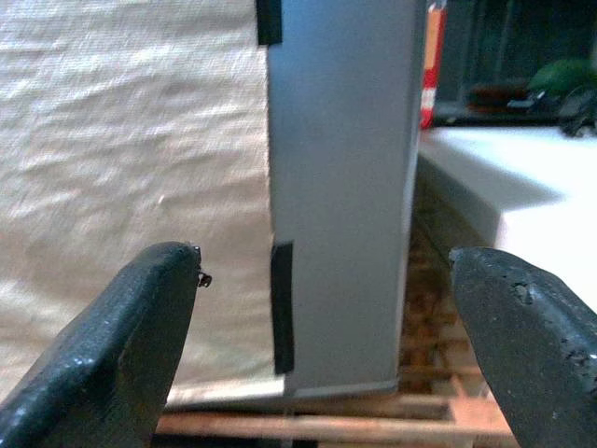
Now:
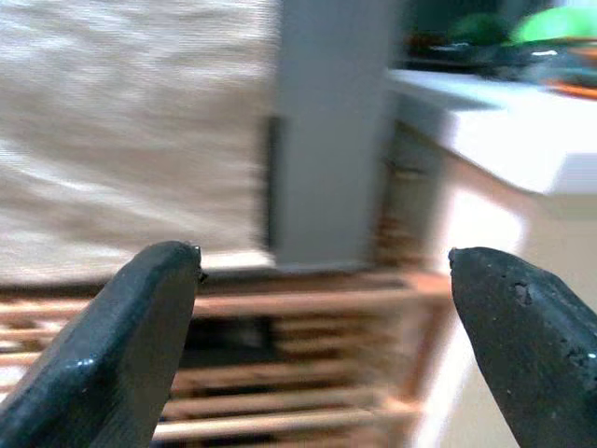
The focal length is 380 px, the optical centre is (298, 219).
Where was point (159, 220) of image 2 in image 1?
hidden
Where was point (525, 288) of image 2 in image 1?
on the gripper
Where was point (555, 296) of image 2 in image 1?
on the gripper
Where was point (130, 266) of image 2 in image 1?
on the gripper
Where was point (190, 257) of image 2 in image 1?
on the gripper
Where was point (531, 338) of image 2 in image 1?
on the gripper
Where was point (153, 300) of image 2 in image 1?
on the gripper
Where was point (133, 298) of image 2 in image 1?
on the gripper
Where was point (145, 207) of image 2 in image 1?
hidden
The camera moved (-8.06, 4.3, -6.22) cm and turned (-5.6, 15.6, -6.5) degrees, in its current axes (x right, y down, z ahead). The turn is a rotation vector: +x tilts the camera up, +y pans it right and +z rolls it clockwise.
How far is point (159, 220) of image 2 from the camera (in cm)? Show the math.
In image 1: hidden, so can't triangulate
Estimated depth: about 32.4 cm
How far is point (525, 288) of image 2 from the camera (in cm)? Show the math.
In image 1: it moves with the camera, so can't triangulate
Estimated depth: about 7.1 cm
